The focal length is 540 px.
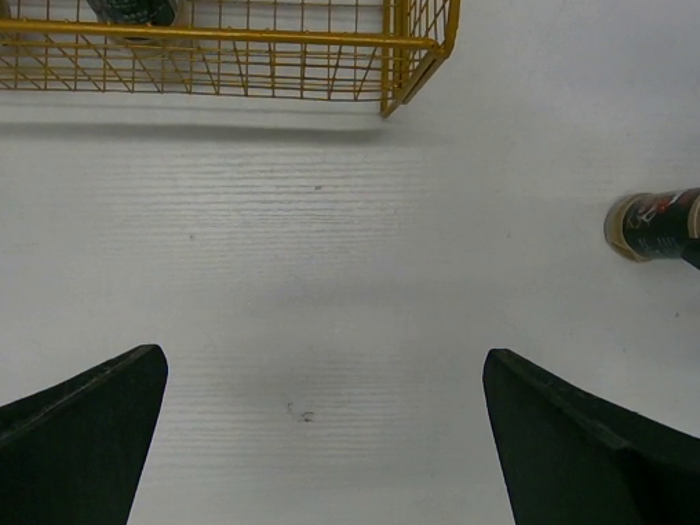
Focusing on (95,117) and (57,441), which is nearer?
(57,441)

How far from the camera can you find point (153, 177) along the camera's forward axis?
0.294m

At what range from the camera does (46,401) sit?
0.324 feet

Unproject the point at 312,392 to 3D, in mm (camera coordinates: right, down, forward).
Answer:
(-22, 74, 303)

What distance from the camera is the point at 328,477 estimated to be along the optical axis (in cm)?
30.4

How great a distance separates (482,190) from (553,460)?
9.09 inches

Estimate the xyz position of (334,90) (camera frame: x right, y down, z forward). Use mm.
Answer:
(-9, -93, 297)

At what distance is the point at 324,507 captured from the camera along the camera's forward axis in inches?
11.97

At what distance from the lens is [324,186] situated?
0.998ft

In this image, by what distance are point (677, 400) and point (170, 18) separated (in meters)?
0.350

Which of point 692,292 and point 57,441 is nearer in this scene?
point 57,441

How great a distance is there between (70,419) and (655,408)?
33.6 cm

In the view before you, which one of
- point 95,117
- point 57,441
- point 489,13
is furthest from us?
point 489,13

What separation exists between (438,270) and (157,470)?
7.70 inches

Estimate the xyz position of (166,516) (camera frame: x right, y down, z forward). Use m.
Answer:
(-0.105, 0.144, 0.295)

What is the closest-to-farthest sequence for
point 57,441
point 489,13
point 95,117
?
1. point 57,441
2. point 95,117
3. point 489,13

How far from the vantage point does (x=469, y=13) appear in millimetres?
312

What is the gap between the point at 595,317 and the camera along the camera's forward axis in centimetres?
32.1

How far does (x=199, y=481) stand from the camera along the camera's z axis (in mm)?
297

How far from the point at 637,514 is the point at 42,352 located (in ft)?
0.987

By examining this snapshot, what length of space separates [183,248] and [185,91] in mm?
85

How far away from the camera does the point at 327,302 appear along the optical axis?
0.304 meters
